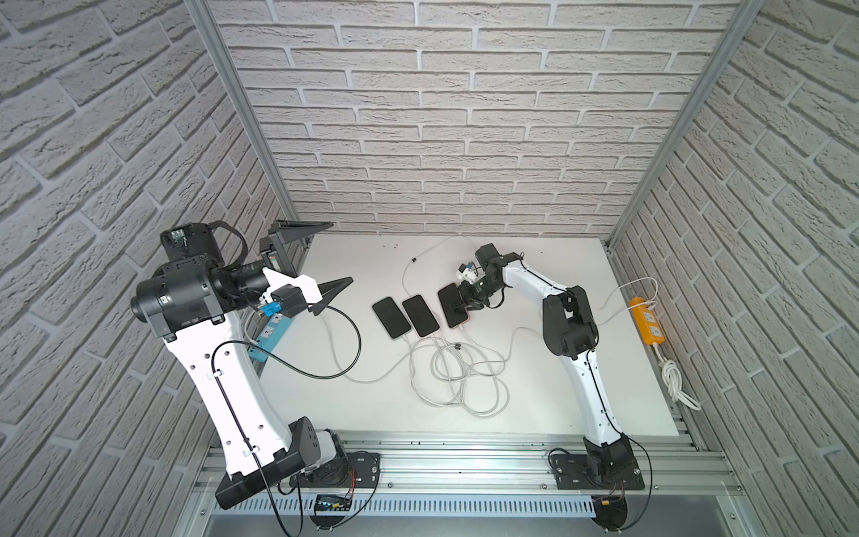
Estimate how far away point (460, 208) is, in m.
1.148
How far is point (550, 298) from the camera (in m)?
0.667
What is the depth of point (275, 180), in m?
1.033
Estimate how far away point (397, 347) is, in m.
0.964
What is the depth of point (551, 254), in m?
1.206
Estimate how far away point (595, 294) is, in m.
1.080
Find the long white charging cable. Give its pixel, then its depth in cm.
(473, 378), 88.8 cm
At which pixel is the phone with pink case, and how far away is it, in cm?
(418, 311), 101.8 cm
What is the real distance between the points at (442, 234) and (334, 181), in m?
0.427
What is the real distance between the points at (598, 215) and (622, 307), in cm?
34.3
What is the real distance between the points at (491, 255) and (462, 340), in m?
0.268
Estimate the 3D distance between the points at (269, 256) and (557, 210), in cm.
99.4
